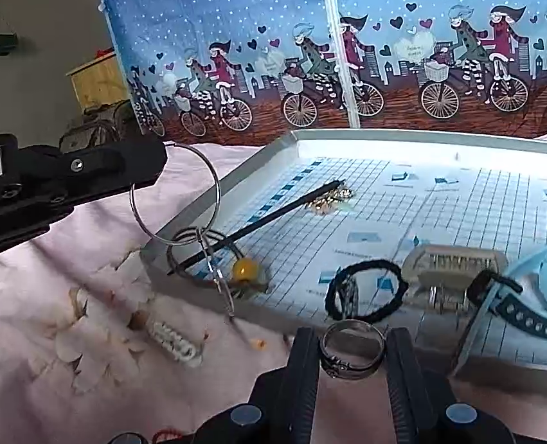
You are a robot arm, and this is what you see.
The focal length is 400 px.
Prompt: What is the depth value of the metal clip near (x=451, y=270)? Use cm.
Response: 19.8 cm

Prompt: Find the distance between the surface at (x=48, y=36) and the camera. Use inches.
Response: 76.9 in

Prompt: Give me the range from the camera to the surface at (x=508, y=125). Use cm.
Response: 82.2 cm

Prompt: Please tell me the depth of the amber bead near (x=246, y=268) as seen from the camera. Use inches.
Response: 10.7 in

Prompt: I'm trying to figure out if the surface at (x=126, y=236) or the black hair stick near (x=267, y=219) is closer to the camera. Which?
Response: the black hair stick near (x=267, y=219)

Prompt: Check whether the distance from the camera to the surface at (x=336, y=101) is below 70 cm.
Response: no

